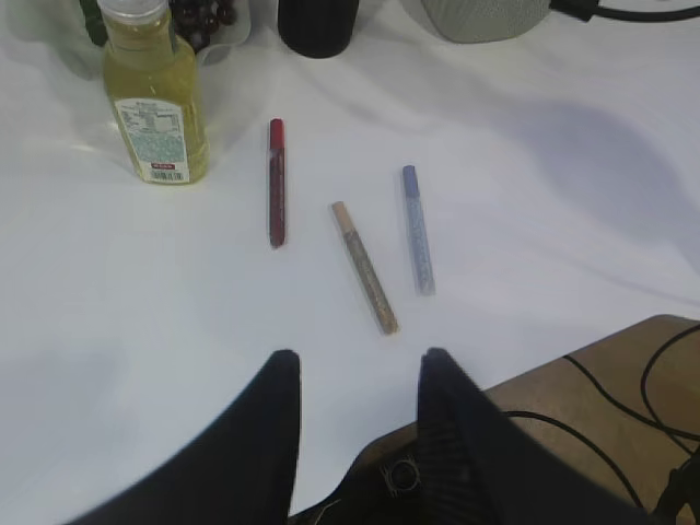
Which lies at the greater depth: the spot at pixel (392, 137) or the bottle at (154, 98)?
spot at pixel (392, 137)

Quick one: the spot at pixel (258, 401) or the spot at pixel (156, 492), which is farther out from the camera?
spot at pixel (258, 401)

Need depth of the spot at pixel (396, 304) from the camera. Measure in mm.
480

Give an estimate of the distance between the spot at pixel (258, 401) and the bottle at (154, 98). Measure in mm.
325

